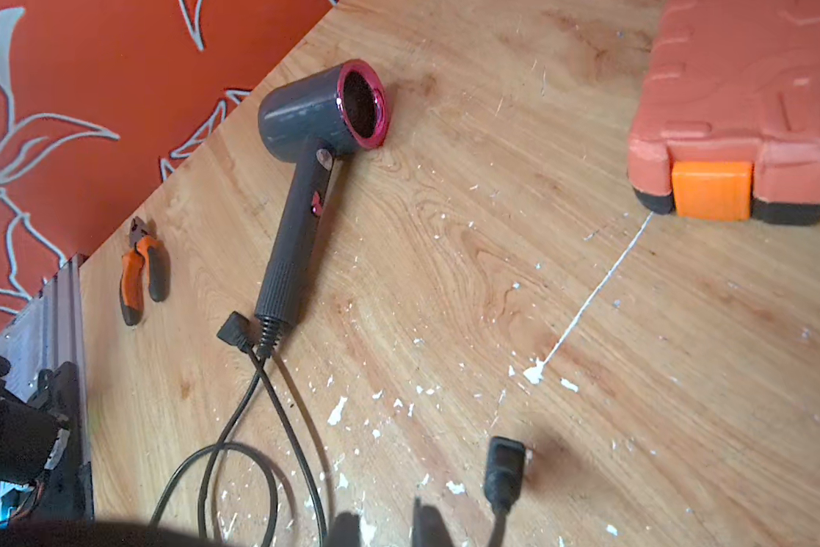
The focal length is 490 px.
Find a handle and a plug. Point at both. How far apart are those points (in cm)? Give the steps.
Handle: pixel (279, 299), depth ~ 39.8 cm
Plug: pixel (503, 448), depth ~ 26.4 cm
Offset across the image ~ 16.3 cm
Depth offset = 39.8 - 26.4 = 13.4 cm
Total distance = sqrt(offset across the image**2 + depth offset**2) = sqrt(16.3**2 + 13.4**2) = 21.1 cm
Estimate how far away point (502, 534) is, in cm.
25.7
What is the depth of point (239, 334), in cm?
41.9
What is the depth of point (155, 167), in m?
0.72
